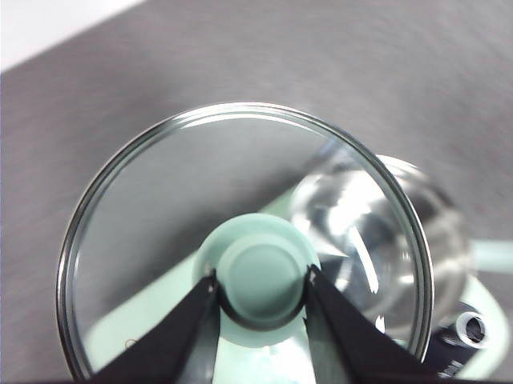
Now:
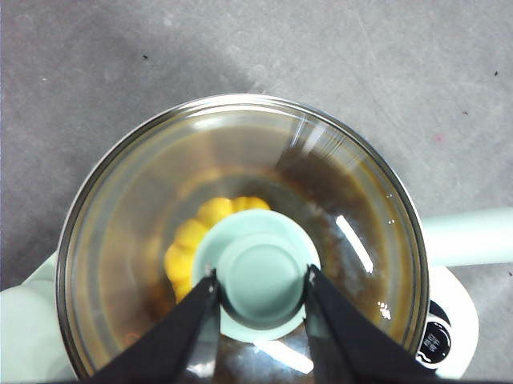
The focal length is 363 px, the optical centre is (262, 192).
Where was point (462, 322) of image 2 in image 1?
[493, 325]
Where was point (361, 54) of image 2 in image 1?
[428, 146]
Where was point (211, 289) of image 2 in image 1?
on the gripper
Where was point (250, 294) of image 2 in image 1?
moved
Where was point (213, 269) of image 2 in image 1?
moved
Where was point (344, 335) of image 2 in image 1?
on the gripper
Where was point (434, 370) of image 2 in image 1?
[473, 350]
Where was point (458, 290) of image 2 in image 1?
[491, 304]
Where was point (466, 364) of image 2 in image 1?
[495, 357]
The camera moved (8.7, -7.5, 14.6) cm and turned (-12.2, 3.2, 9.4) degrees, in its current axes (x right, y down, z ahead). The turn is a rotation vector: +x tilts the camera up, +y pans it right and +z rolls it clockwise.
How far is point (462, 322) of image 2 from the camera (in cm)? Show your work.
Same point in image 1: (493, 325)
Lens distortion: small
Without the rotation = (493, 325) rotated by (12.2, -3.2, -9.4) degrees = (468, 206)
Disparity in y = 206 − 322 = -116 px
Pixels from centre = 206 − 192 = 14 px
Depth = (focal length × move down − pixels from centre × move ahead) ÷ disparity = (363 × (-7.5) − 14 × 14.6) ÷ (-116) = (-2722.5 − 204.4) ÷ (-116) = -2926.9 ÷ (-116) = 25.2 cm
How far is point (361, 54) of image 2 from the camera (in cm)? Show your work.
Same point in image 1: (428, 146)
Lens distortion: small
Without the rotation = (428, 146) rotated by (12.2, -3.2, -9.4) degrees = (397, 40)
Disparity in x = 397 − 361 = 36 px
Pixels from centre = 397 − 262 = 135 px
Depth = (focal length × move right − pixels from centre × move ahead) ÷ disparity = (363 × 8.7 − 135 × 14.6) ÷ 36 = (3158.1 − 1971) ÷ 36 = 1187.1 ÷ 36 = 33.0 cm
